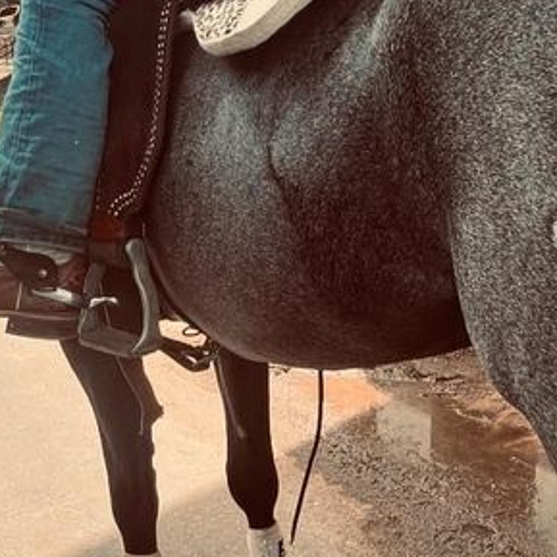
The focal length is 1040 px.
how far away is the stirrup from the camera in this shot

46.6 inches.

